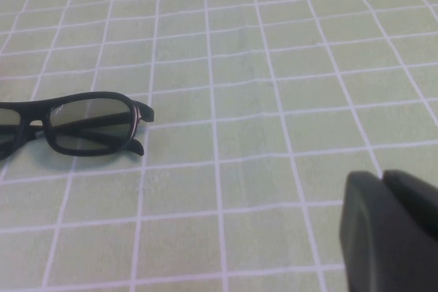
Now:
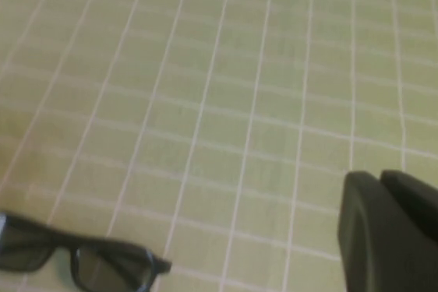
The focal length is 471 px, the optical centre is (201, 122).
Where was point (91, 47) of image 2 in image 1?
[43, 11]
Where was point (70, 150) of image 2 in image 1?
[34, 71]
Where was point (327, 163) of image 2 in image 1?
[289, 13]
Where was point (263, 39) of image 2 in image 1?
out of view
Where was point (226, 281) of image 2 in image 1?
[214, 109]
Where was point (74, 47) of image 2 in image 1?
[27, 15]
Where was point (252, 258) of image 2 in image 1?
[235, 88]
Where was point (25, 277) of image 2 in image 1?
[1, 161]
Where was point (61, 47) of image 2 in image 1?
[16, 18]
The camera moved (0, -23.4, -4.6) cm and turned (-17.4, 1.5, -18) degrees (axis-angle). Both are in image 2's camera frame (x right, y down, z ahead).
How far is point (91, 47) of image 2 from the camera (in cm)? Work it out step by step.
In image 1: (43, 11)
Lens distortion: small
Corrected for the turn = (43, 11) rotated by (17.4, -1.5, 18) degrees = (78, -213)
Parallax in y = -213 - 47 = -260 px
Pixels from centre = -213 - 122 = -335 px
Depth = (focal length * move down - pixels from centre * move ahead) / parallax = (471 * (-23.4) - (-335) * (-4.6)) / (-260) = (-11021.4 - 1541) / (-260) = -12562.4 / (-260) = 48.3 cm
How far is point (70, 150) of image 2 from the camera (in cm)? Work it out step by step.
In image 1: (34, 71)
Lens distortion: small
Corrected for the turn = (34, 71) rotated by (17.4, -1.5, 18) degrees = (53, -142)
Parallax in y = -142 - 150 = -292 px
Pixels from centre = -142 - 122 = -264 px
Depth = (focal length * move down - pixels from centre * move ahead) / parallax = (471 * (-23.4) - (-264) * (-4.6)) / (-292) = (-11021.4 - 1214.4) / (-292) = -12235.8 / (-292) = 41.9 cm
